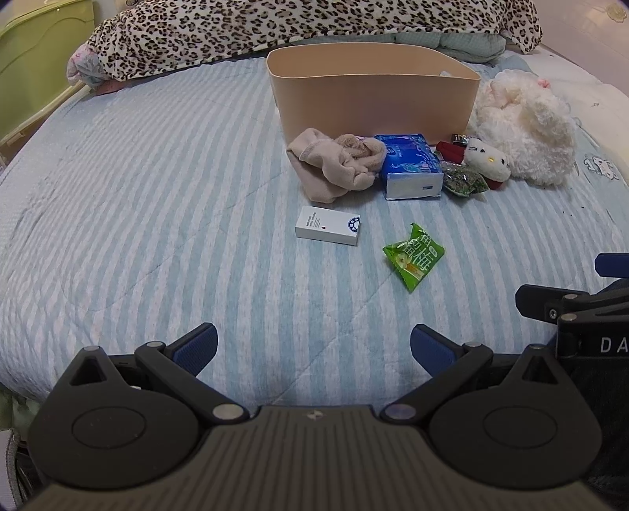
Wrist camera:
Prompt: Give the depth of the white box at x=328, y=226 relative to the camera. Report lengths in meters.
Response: 0.275 meters

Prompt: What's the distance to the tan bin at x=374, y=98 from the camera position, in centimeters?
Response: 30.6 centimeters

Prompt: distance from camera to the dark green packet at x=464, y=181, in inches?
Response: 11.7 inches

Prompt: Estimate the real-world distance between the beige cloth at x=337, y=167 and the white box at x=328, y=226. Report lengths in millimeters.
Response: 56 millimeters

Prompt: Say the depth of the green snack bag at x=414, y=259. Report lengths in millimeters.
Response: 259 millimeters

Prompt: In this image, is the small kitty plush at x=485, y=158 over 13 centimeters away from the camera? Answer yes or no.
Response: Yes

